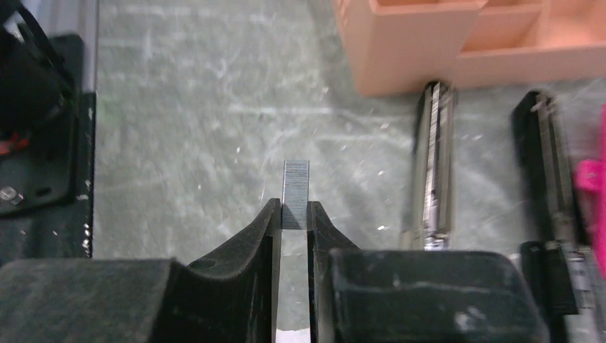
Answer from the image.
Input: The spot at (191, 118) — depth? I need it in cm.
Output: 28.0 centimetres
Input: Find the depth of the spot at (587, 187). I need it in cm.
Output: 24.2 centimetres
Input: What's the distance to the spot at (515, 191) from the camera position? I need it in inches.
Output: 9.8 inches
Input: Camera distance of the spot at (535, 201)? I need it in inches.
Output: 9.1 inches
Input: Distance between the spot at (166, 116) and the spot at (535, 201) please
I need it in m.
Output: 0.313 metres
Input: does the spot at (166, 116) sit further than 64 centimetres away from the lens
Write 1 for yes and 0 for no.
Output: 0
